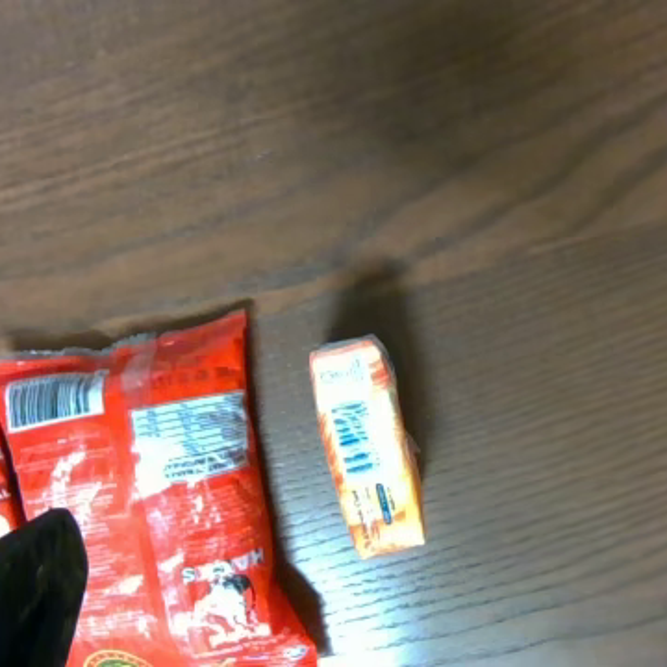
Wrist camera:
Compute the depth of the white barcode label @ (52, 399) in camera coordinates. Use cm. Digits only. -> 24
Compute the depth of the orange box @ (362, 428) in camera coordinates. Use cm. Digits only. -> 21
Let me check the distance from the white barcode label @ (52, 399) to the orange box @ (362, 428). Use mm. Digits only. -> 125
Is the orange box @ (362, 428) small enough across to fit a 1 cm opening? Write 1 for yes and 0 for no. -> 0
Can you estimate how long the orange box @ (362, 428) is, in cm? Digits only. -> 8
